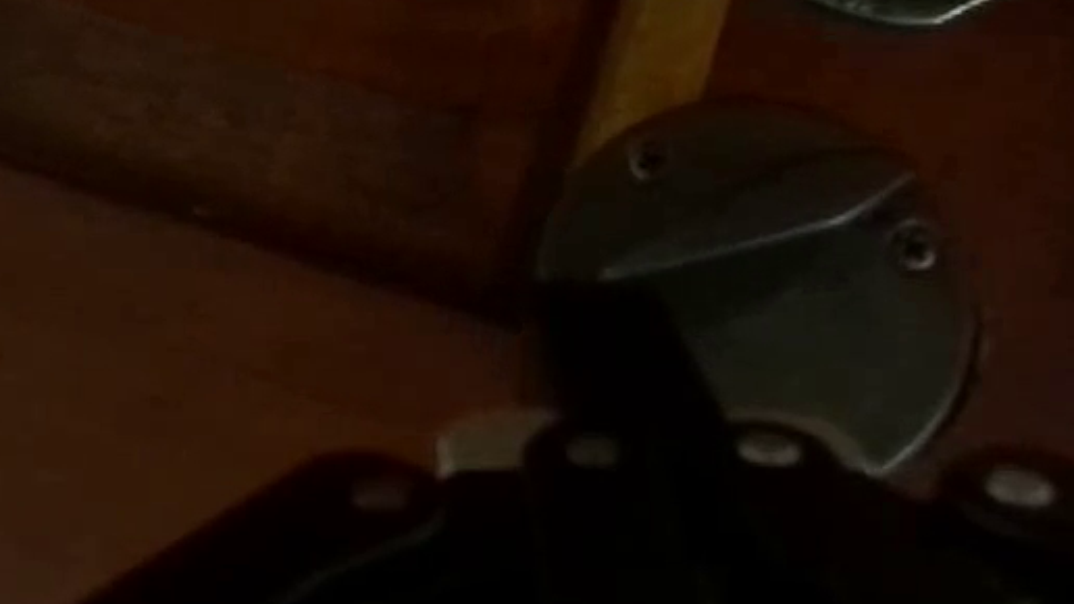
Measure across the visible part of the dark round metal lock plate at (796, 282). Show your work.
True size ≈ 6.0 cm
Edges: (611, 143), (962, 393)
Apparent size = √((962 - 611)² + (393 - 143)²) = 431 px
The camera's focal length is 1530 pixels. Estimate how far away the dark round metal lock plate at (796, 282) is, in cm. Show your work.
Depth = focal length · true size / apparent size = 1530 · 6.0 / 431 = 21.3 cm
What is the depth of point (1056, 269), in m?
0.224
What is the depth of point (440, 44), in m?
0.265
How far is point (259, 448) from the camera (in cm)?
22.9
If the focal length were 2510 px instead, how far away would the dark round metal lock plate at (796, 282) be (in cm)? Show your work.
Depth = focal length · true size / apparent size = 2510 · 6.0 / 431 = 34.9 cm
